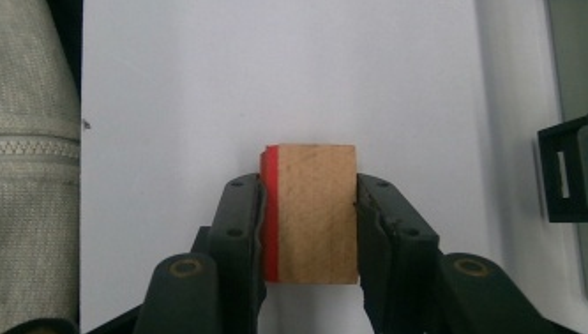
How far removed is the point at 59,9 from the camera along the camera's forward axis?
20.3 centimetres

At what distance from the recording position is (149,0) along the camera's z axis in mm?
122

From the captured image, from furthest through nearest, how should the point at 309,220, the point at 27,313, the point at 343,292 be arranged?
the point at 27,313 → the point at 343,292 → the point at 309,220

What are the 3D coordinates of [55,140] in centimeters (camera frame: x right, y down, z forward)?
(-10.2, -1.1, 15.9)

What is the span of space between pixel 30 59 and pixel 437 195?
0.582ft

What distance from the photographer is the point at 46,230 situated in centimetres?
15.0

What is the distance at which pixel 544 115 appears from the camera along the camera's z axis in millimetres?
121

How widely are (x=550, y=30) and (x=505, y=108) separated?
29 mm

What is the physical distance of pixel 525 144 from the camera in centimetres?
12.0

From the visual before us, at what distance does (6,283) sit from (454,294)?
0.158 m

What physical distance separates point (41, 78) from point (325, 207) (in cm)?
15.3

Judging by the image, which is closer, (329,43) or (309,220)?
(309,220)

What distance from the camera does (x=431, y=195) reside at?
0.117 metres

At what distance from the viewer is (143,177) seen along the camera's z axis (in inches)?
4.52

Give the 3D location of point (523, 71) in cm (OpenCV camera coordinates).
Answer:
(7.1, -2.9, 12.3)

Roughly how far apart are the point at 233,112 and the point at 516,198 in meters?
0.089

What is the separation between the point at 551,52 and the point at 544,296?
74 millimetres

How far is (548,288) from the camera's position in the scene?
11.4 centimetres

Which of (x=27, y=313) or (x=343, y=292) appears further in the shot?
(x=27, y=313)

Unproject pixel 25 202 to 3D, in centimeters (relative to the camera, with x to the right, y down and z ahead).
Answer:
(-10.7, 1.4, 14.6)

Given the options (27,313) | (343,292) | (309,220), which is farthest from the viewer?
(27,313)

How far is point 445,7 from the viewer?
0.125m

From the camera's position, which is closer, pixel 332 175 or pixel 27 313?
pixel 332 175
